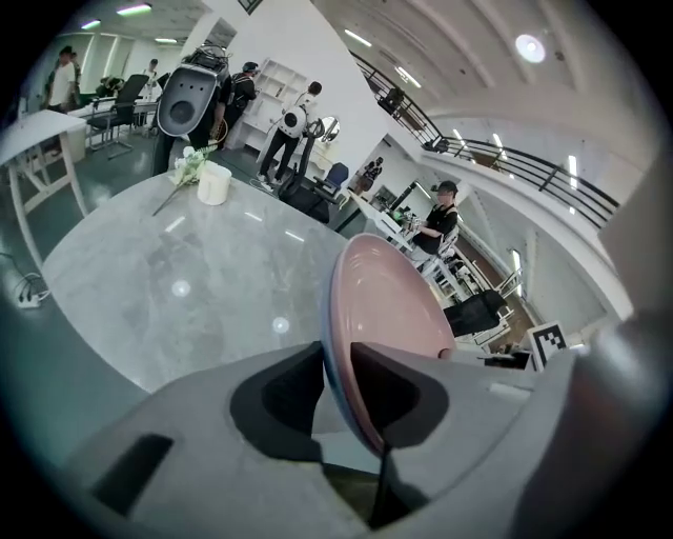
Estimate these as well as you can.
The pink plate seen at <389, 315> has a depth from the camera of 0.16 m.
In this image, the depth of the surface at <325, 256> is roughly 0.55 m.
The surface at <223, 313> appears at a camera distance of 0.24 m.
